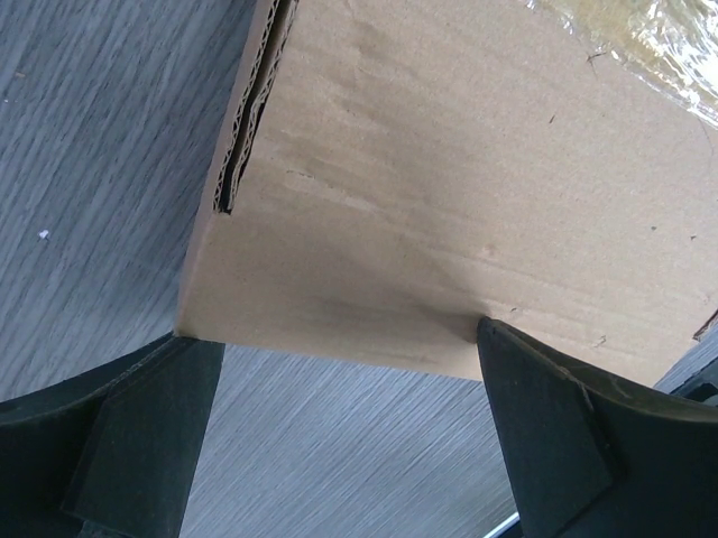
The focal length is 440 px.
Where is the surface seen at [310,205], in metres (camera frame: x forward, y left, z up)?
(0.108, 0.012, 0.016)

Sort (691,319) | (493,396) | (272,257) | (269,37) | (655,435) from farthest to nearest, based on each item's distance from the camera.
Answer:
1. (691,319)
2. (493,396)
3. (272,257)
4. (269,37)
5. (655,435)

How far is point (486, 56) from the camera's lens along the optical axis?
0.10 m

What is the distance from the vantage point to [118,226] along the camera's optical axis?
5.15 inches

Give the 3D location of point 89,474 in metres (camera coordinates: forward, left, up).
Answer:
(0.074, 0.046, -0.034)

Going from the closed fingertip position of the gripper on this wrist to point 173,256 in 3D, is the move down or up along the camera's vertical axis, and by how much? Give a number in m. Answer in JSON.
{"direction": "up", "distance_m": 0.023}

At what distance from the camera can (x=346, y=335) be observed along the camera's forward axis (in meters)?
0.13

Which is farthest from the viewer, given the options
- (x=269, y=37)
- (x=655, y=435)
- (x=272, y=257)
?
(x=272, y=257)

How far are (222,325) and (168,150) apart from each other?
5.1 centimetres

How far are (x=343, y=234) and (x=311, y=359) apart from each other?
3.15 inches

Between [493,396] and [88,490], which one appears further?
[493,396]

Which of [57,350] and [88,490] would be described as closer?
[88,490]

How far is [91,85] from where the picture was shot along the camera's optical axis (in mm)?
110

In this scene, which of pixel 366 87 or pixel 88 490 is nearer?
pixel 88 490

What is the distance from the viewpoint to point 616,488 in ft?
0.23

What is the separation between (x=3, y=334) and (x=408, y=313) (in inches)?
5.14

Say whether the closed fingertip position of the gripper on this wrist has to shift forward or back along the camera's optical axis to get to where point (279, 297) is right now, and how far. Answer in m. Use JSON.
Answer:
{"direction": "back", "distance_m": 0.030}

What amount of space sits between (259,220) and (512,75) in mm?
71

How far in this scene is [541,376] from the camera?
9.9cm

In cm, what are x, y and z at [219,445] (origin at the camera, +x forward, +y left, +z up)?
(19.3, 6.2, -7.7)

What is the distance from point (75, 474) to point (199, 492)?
0.521 ft

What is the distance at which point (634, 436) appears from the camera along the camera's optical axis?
66 millimetres

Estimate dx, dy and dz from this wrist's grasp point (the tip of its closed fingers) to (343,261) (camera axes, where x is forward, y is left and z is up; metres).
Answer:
(-0.030, 0.001, 0.021)

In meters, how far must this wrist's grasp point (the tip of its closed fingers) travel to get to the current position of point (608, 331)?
0.10

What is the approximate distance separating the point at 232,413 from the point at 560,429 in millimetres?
136

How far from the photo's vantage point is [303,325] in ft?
0.41

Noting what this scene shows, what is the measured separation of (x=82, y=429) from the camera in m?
0.07
